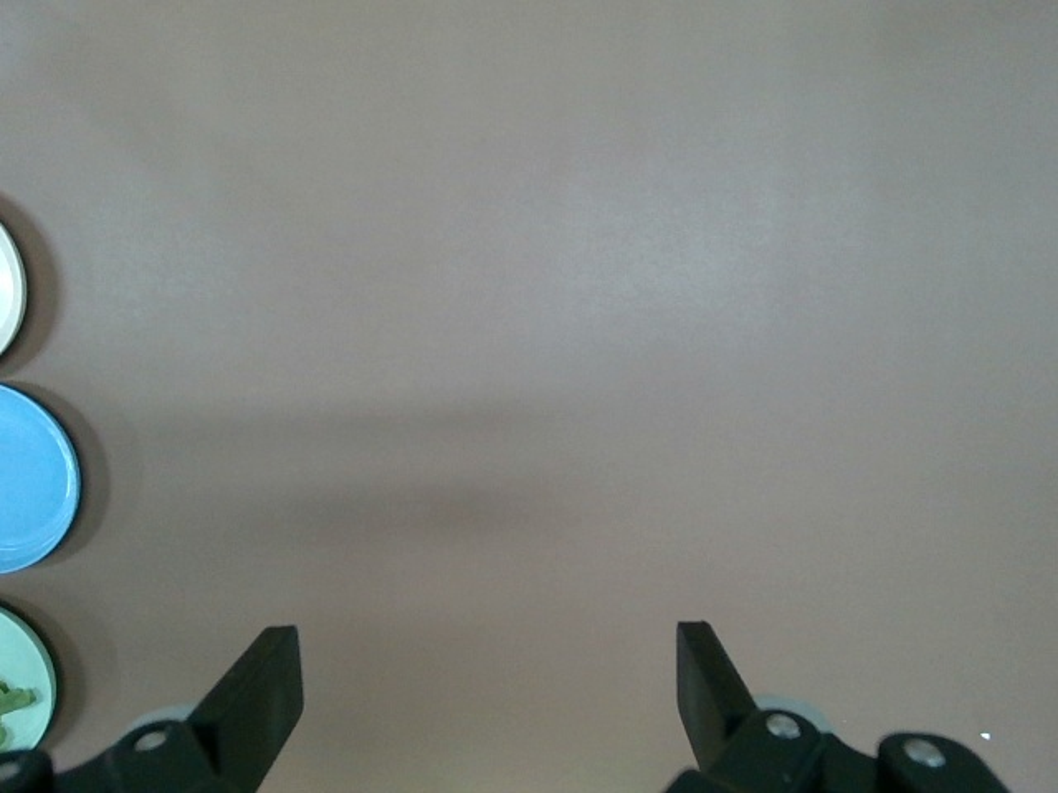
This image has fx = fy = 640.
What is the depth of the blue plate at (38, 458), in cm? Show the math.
Physical span ~ 15.8 cm
Opposite edges: (40, 407), (40, 559)
Apparent span = 559 - 407 = 152 px
Distance from the camera = focal length * physical span / apparent span = 640 * 15.8 / 152 = 66.5 cm
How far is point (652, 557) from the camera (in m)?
0.64
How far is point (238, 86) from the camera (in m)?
0.60
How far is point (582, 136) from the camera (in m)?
0.59
